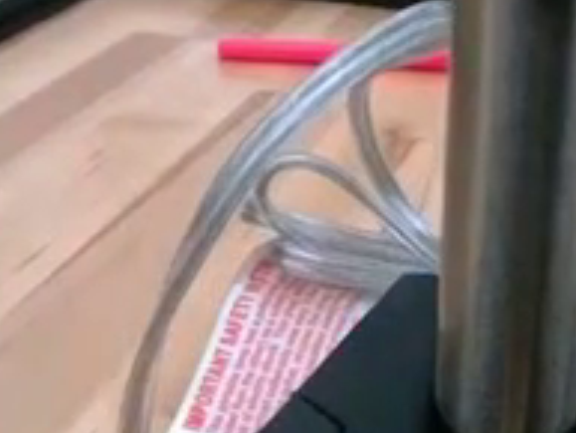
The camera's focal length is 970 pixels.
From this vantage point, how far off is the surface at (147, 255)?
roughly 29.0cm
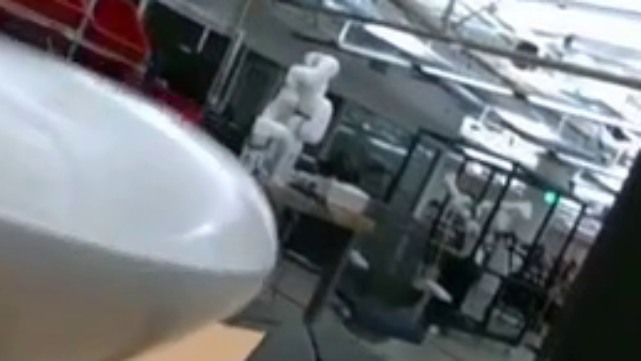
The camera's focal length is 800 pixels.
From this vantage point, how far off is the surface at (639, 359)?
roughly 118.8cm
